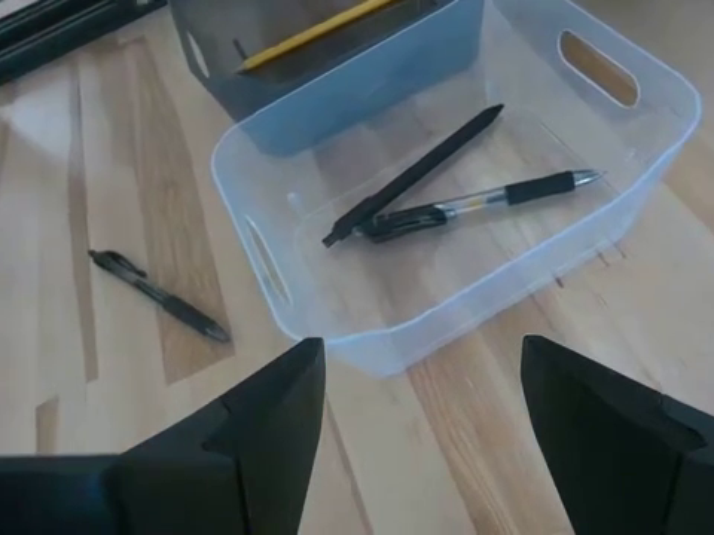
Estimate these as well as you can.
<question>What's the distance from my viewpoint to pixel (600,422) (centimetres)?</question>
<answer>7.3 cm</answer>
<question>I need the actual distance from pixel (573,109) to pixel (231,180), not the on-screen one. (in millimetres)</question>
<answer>216 mm</answer>
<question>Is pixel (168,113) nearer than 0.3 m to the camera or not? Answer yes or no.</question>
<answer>no</answer>
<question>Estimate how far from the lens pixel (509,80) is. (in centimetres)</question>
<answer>32.7 cm</answer>
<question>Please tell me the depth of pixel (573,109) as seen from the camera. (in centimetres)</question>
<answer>30.1 cm</answer>
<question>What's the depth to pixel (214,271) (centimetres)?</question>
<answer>31.7 cm</answer>
